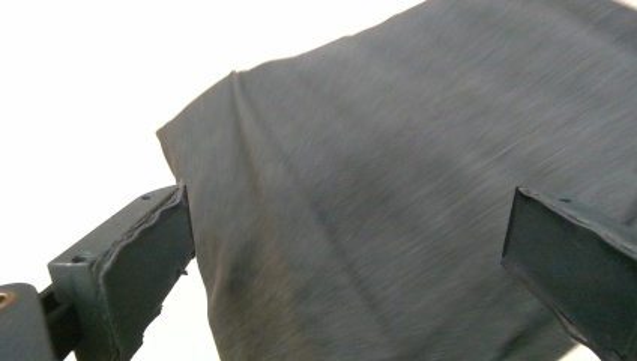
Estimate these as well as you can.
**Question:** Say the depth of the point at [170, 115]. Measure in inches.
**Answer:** 8.2 inches

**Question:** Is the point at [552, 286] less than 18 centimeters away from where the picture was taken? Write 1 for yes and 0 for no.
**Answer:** 1

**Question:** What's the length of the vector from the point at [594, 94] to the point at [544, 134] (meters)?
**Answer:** 0.057 meters

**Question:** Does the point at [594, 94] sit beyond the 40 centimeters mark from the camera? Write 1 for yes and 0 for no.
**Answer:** 0

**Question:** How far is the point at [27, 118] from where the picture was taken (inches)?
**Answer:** 8.1 inches

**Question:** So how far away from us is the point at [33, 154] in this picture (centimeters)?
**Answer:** 19.2 centimeters

